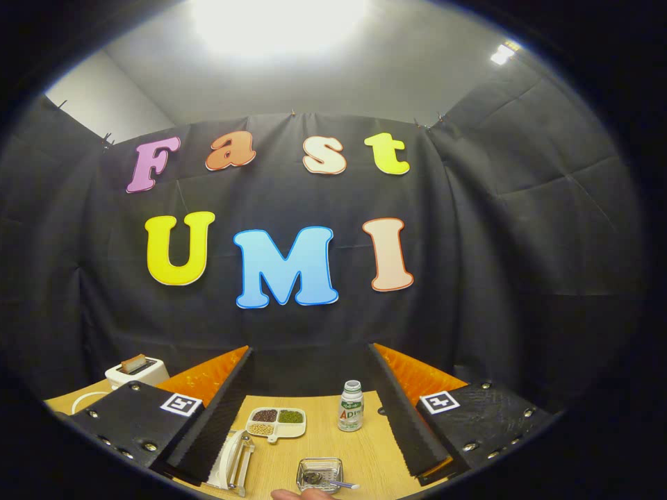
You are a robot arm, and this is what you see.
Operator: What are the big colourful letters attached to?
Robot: The black curtain
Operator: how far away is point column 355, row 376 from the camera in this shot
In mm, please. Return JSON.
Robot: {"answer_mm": 684}
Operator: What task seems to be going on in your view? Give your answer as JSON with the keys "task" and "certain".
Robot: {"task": "possibly handling small items on a table with a gripper, but nothing is clearly being held yet", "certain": false}
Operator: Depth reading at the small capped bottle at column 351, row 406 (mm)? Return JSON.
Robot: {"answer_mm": 373}
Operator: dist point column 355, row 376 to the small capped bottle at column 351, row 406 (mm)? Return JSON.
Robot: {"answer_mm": 339}
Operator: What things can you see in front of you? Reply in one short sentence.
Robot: I can see colourful letters on a black curtain, my two gripper jaws, a white bottle, a divided dish of grains or beans, a small metal basket, a white toaster-like appliance and a wooden table.
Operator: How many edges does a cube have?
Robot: Twelve
